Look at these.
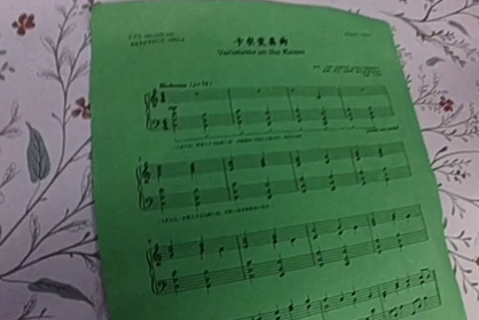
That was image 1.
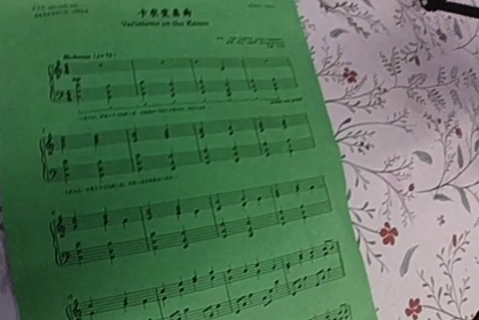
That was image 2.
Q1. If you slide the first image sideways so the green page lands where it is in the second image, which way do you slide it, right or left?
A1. left

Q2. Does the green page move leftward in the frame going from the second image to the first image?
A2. no

